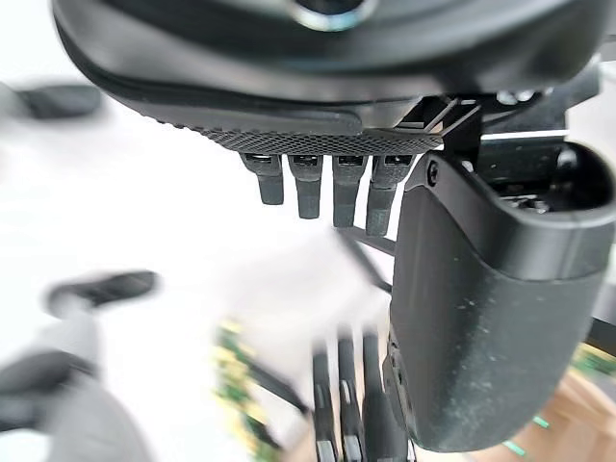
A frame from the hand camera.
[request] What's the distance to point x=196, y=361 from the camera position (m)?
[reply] 0.672
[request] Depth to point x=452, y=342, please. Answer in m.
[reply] 0.065
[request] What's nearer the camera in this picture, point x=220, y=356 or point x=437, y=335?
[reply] point x=437, y=335
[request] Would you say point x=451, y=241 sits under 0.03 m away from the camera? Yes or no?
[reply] No.
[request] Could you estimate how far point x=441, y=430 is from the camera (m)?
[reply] 0.086
